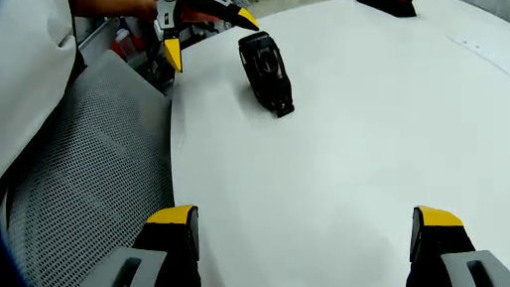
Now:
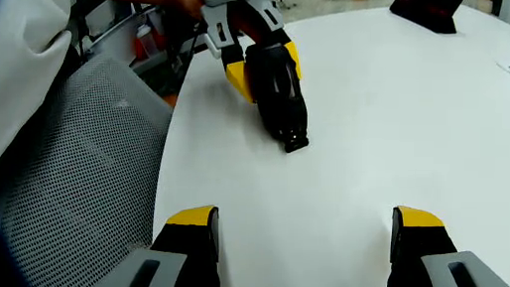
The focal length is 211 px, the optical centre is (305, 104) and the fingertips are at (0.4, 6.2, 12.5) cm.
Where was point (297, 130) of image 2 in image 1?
[284, 100]
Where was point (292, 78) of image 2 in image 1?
[279, 61]
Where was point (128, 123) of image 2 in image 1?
[136, 116]
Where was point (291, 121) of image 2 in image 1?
[279, 94]
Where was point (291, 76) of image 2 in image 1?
[278, 59]
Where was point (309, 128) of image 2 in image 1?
[293, 100]
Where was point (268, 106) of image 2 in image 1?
[262, 84]
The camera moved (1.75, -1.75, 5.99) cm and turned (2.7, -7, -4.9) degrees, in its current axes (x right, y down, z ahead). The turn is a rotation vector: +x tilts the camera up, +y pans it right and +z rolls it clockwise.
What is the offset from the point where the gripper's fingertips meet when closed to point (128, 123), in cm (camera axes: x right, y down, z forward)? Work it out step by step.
In image 1: (136, 116)
Lens distortion: too large to triangulate
Depth ~ 21.6 cm
Right of the camera ~ -24.6 cm
Down from the camera ~ 2.6 cm
Offset = (right, down, depth) - fingertips = (-24.6, 2.6, 21.6) - (0.4, 6.2, 12.5) = (-25.0, -3.6, 9.1) cm
Would closing now pinch that exact spot? no
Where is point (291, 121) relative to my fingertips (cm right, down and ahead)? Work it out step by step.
In image 1: (279, 94)
Lens distortion: small
With the camera's turn undone = (279, 94) rotated by (-2.7, 7, 4.9) degrees = (305, 103)
Disparity in y = 103 - 121 = -18 px
Pixels from centre = 103 - 104 = -1 px
Depth = (focal length * move down - pixels from centre * move ahead) / disparity = (211 * (-1.75) - (-1) * 5.99) / (-18) = (-369.25 - (-5.99)) / (-18) = -363.26 / (-18) = 20.2 cm
Right of the camera = (x - centre x) * depth / focal length = (291 - 305) * 20.2 / 211 = -1.3 cm
Down from the camera = (y - centre y) * depth / focal length = (121 - 104) * 20.2 / 211 = 1.6 cm
Offset = (right, down, depth) - fingertips = (-1.3, 1.6, 20.2) - (0.4, 6.2, 12.5) = (-1.7, -4.6, 7.7) cm
Would closing now pinch that exact spot? no
